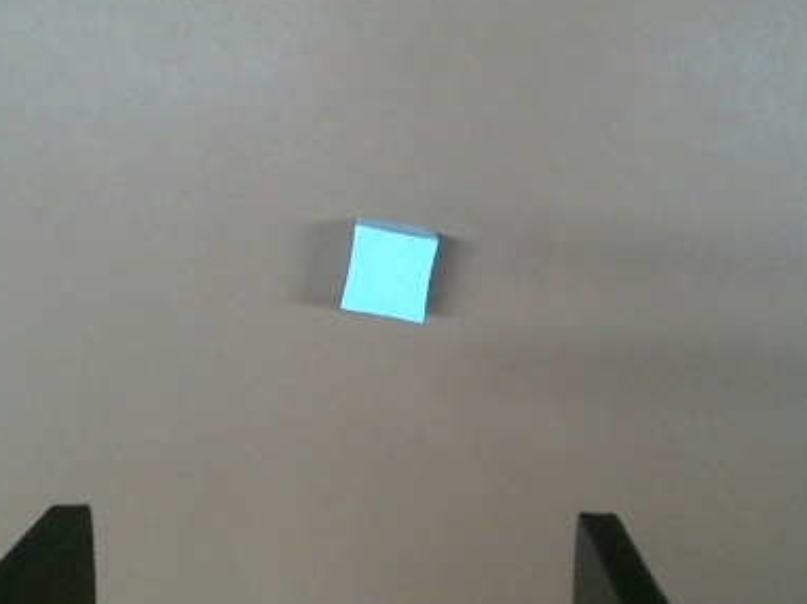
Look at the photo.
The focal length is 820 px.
Q1. distance camera the blue block near [393, 273]
Roughly is fine. Say it as you would aloud.
A1. Five hundred seventy-one millimetres.

Q2. Q: lateral offset of the blue block near [393, 273] from the end effector's fingertips. Roughly is fine. Say it as you would aloud.
A2. Right by fifteen millimetres.

